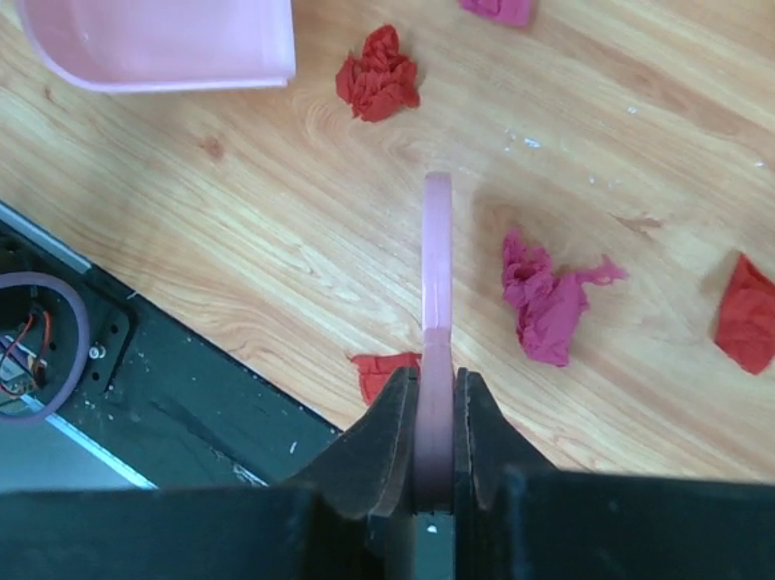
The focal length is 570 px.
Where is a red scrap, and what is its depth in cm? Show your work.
Location: (378, 77)
Opposite edges: (360, 52), (396, 113)
Size in pixels = √((396 - 360)² + (113 - 52)²) = 71 px
Physical size ≈ 3.6 cm
Depth = focal length · physical size / size in pixels = 570 · 3.6 / 71 = 28.9 cm
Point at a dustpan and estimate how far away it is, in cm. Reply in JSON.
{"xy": [161, 47], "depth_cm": 30.1}
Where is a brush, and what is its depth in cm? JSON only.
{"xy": [437, 280], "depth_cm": 15.4}
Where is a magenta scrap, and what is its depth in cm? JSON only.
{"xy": [551, 299], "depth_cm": 31.5}
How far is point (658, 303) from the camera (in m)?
0.309
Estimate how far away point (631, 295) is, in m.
0.311
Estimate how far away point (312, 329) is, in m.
0.362
